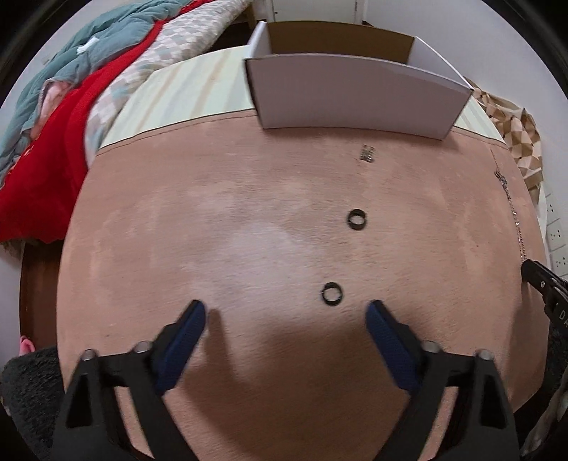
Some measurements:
Question: Along the viewing direction, how far away is the white cardboard box at pixel [355, 95]?
(A) 27 cm (B) 13 cm
Answer: (B) 13 cm

Question: Along the viewing direction, how far away is pixel [215, 96]?
(A) 29 cm (B) 20 cm (C) 41 cm
Answer: (B) 20 cm

Question: Along the viewing direction, how far away is the mat at pixel [212, 231]?
(A) 5 cm (B) 14 cm (C) 9 cm
Answer: (B) 14 cm

Question: Along the viewing direction, how far away is the small earring at pixel [367, 154]?
(A) 16 cm (B) 26 cm
Answer: (A) 16 cm

Question: Along the viewing direction, how far away is pixel [285, 314]?
(A) 12 cm (B) 7 cm
Answer: (A) 12 cm

Question: Along the viewing direction, how far away is pixel [218, 192]?
(A) 25 cm (B) 40 cm (C) 15 cm (D) 9 cm
Answer: (C) 15 cm

Question: Work out how much farther pixel [380, 107] lies from the camera than pixel [407, 84] does. A rough figure will do.
Answer: 3 cm

